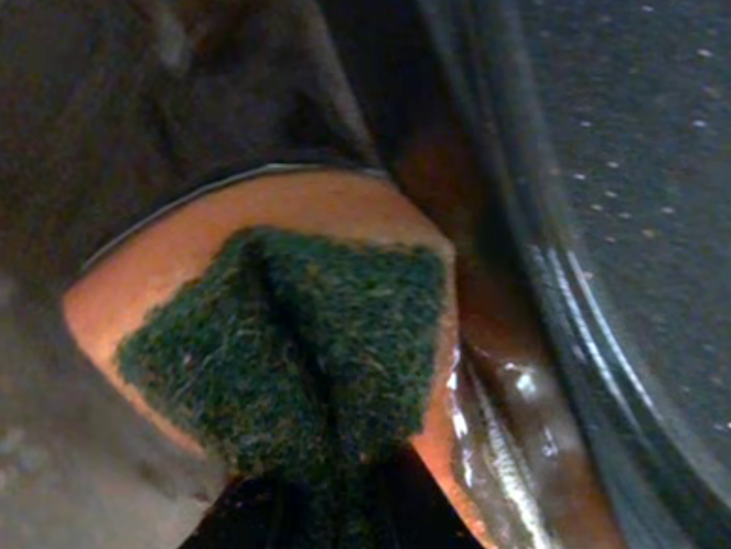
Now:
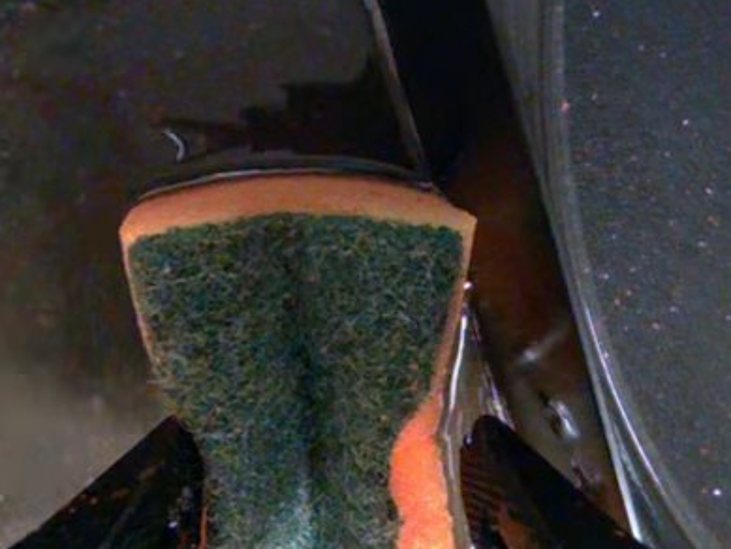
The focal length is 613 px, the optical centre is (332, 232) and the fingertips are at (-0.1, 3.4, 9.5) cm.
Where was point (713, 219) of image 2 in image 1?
[711, 89]
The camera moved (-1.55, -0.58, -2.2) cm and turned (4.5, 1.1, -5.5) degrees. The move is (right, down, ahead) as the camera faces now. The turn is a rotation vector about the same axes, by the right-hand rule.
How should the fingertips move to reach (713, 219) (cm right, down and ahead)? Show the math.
Match in image 1: (711, 89)
Lens distortion: small
Corrected for the turn = (711, 89) rotated by (-4.5, -1.1, 5.5) degrees = (700, 176)
Disparity in y = 176 - 219 = -43 px
Pixels from centre = 176 - 232 = -56 px
Depth = (focal length × move down - pixels from centre × move ahead) / disparity = (613 × (-0.58) - (-56) × (-2.2)) / (-43) = (-355.54 - 123.2) / (-43) = -478.74 / (-43) = 11.1 cm
Right of the camera = (x - centre x) × depth / focal length = (713 - 332) × 11.1 / 613 = 6.9 cm
Down from the camera = (y - centre y) × depth / focal length = (219 - 232) × 11.1 / 613 = -0.2 cm
From the fingertips = (right, down, depth) - fingertips = (6.9, -0.2, 11.1) - (-0.1, 3.4, 9.5) = (7.0, -3.6, 1.6) cm
Is that point where the fingertips would close? no
